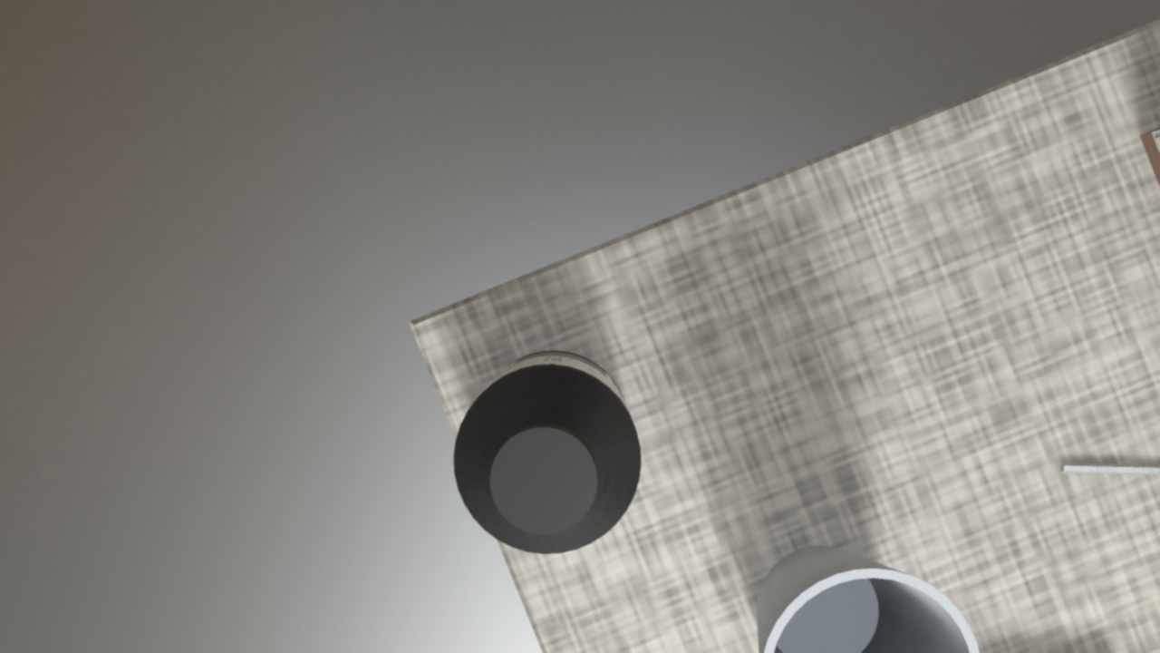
Looking at this photo, what's the depth of the spot at pixel x=578, y=415 (millimeters)?
=> roughly 488 mm
depth from camera for the bottle located at x=548, y=454
Measure in millimeters.
=> roughly 458 mm
is the spot at pixel x=566, y=374 further away than 300 mm from cam
Write 1 for yes and 0 for no.
=> 1
distance camera the spot at pixel x=459, y=432
Measure in millimeters.
=> roughly 509 mm
i need the depth for the spot at pixel x=800, y=649
Measure in millimeters.
=> roughly 629 mm
What's the depth of the spot at pixel x=481, y=457 in this frame (millimeters)?
=> roughly 490 mm
